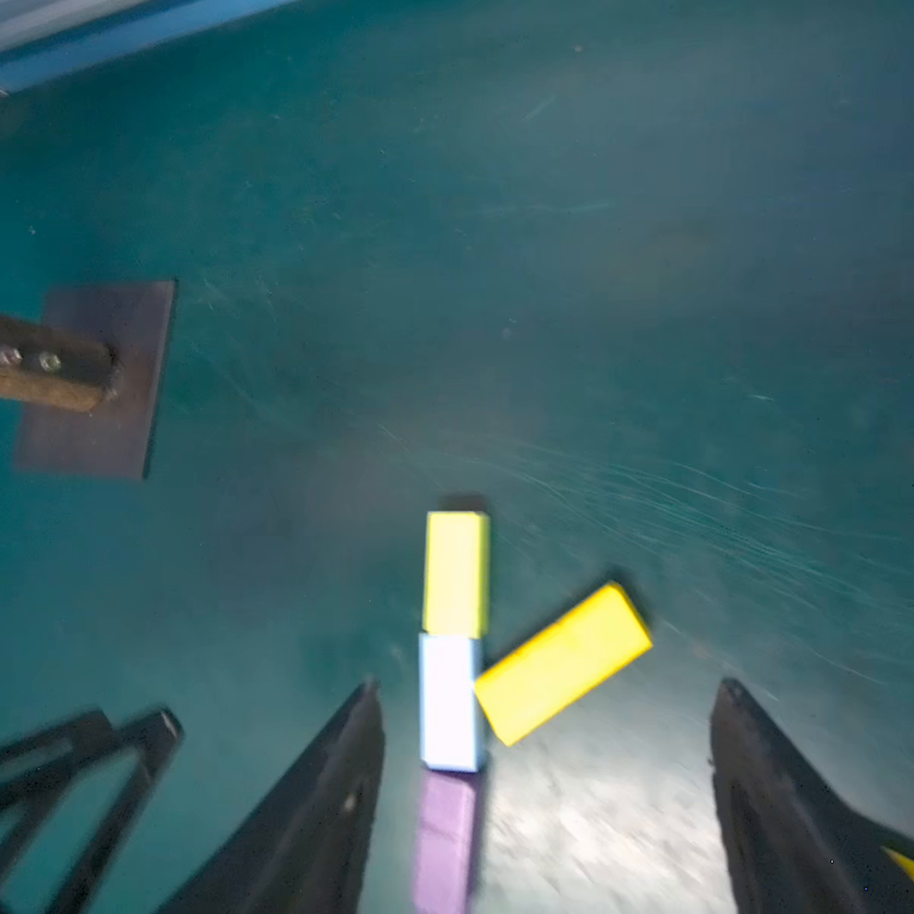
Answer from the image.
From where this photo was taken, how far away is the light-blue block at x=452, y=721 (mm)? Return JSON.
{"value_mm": 270}
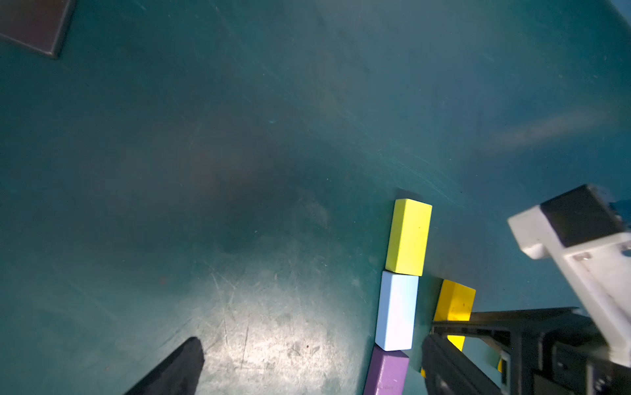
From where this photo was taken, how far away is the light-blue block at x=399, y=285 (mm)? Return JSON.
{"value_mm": 184}
